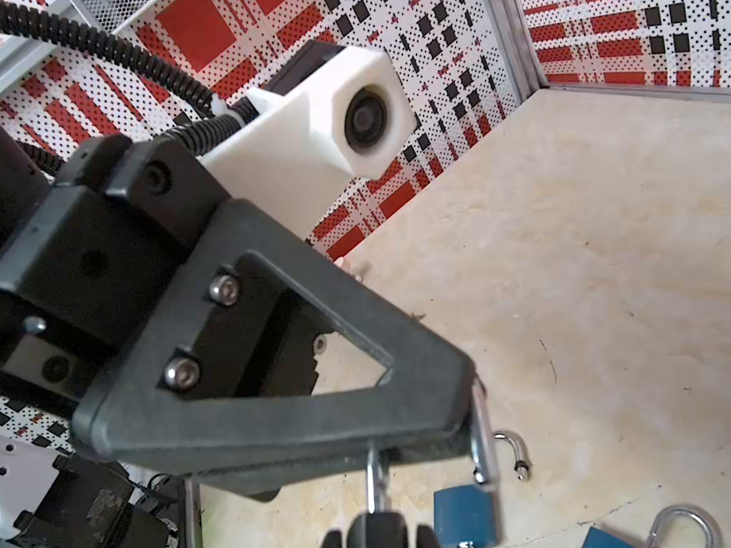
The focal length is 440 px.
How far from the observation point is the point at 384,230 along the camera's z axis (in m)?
0.688

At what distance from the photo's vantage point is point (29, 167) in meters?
0.154

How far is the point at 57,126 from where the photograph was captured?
574mm

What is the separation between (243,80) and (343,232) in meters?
0.258

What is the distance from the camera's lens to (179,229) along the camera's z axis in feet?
0.374

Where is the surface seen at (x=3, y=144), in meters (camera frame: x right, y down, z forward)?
(-0.117, -0.039, 0.149)

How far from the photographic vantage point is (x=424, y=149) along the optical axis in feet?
2.510

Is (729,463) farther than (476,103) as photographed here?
No

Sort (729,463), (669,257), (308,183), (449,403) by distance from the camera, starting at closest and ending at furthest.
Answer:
1. (449,403)
2. (308,183)
3. (729,463)
4. (669,257)

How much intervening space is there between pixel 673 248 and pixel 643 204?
0.227 feet

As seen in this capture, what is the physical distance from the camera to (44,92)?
1.832 ft

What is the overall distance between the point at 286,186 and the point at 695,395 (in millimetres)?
308

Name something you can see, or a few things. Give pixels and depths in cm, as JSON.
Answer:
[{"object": "key", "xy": [373, 479], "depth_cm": 8.7}]

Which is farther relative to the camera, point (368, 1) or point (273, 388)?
point (368, 1)

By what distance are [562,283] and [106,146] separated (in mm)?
406

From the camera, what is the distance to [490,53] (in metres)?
0.751

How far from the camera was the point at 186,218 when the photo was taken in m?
0.116

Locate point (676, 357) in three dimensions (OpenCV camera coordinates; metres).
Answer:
(0.230, 0.058, 0.321)
